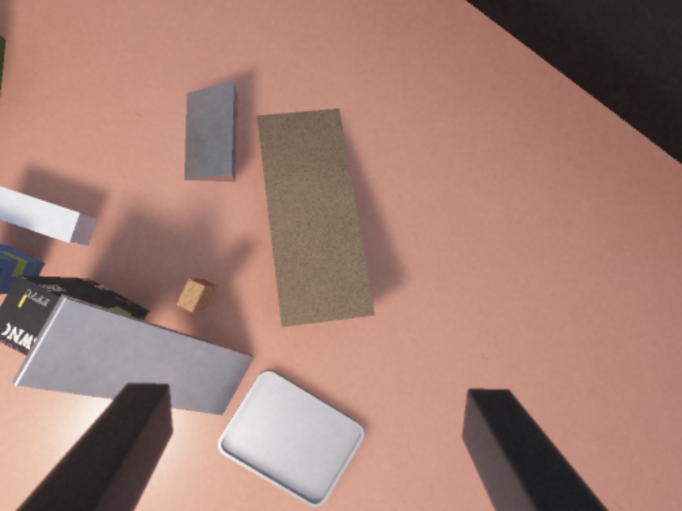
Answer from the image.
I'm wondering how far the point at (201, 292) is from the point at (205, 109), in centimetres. Approximately 16.6 centimetres
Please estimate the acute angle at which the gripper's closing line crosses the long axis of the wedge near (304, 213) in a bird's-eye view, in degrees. Approximately 82°
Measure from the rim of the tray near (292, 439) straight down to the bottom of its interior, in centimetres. Approximately 0.8 centimetres
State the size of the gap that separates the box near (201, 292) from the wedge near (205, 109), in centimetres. Approximately 8.7 centimetres
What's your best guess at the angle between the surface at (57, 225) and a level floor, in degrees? Approximately 0°
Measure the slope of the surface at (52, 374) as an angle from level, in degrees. Approximately 49°
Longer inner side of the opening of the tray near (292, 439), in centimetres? Approximately 10.3 centimetres
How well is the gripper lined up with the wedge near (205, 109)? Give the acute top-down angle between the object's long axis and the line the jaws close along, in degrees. Approximately 90°
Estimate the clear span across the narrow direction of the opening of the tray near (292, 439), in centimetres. Approximately 7.7 centimetres
